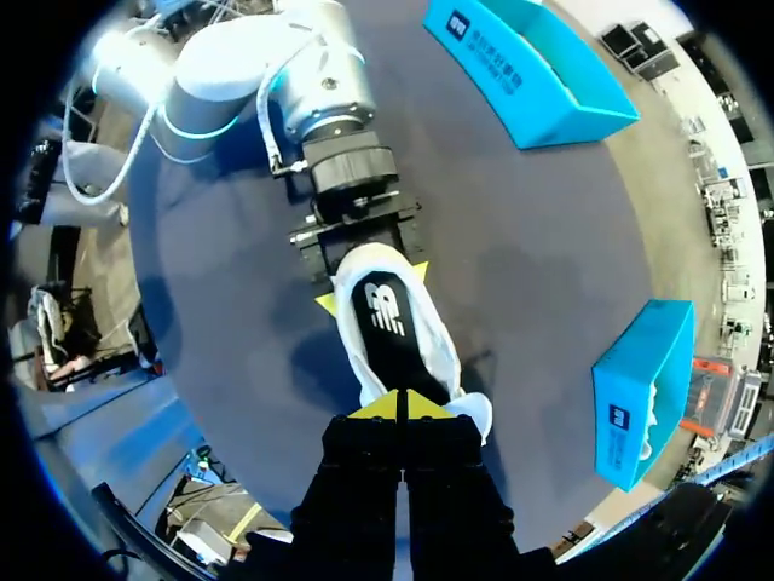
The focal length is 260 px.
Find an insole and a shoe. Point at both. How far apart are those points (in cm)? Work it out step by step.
Insole: pixel (380, 297), depth ≈ 25.8 cm
Shoe: pixel (393, 333), depth ≈ 26.3 cm
Gap across the image ≈ 4.0 cm
Depth gap = 26.3 − 25.8 = 0.5 cm
Straight-line distance = √(gap across the image² + depth gap²) = √(4.0² + 0.5²) = 4.0 cm
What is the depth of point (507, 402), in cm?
33.7
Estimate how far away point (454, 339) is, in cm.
31.9
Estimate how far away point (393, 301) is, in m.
0.258
